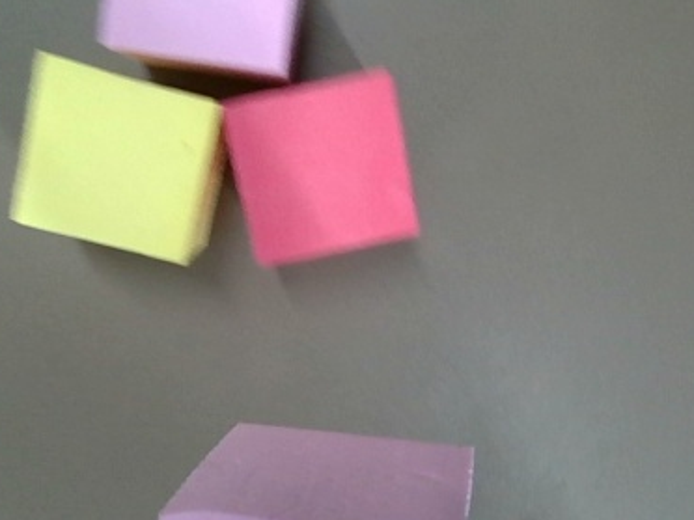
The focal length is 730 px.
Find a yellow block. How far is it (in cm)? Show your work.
Pixel: (122, 159)
Edges: (97, 243), (138, 80)
Apparent size = √((138 - 97)² + (243 - 80)²) = 168 px
Real size ≈ 5.9 cm
Distance from the camera = focal length × real size / apparent size = 730 × 5.9 / 168 = 25.6 cm
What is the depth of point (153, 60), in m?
0.267
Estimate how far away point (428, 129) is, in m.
0.320
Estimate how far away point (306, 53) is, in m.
0.308
